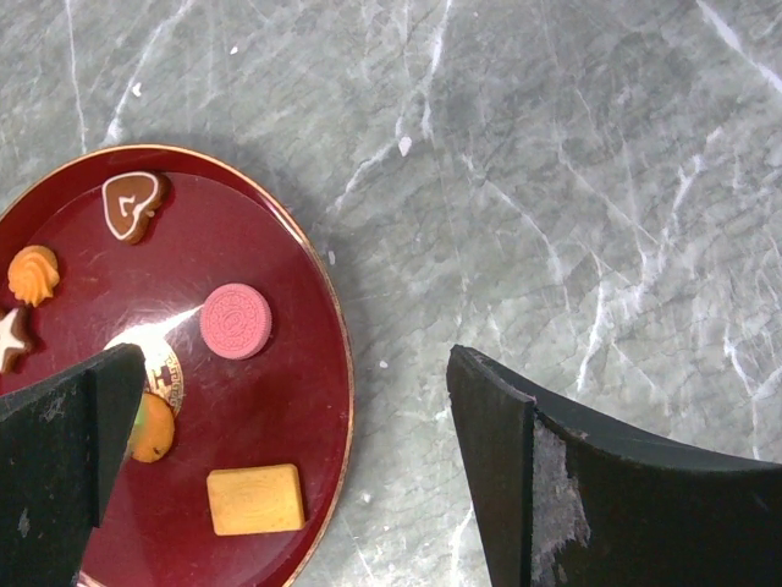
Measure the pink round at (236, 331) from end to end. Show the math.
Physical size: about 4.4 cm
Edges: (236, 284), (236, 358)
Apparent size = 358 - 284 = 74 px
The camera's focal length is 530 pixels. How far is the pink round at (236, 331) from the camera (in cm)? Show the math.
Distance from the camera = focal length * physical size / apparent size = 530 * 4.4 / 74 = 31.5 cm
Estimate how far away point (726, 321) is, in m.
0.242
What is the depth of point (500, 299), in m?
0.275
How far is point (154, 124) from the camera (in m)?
0.358
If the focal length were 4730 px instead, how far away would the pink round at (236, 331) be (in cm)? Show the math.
Distance from the camera = focal length * physical size / apparent size = 4730 * 4.4 / 74 = 281.2 cm
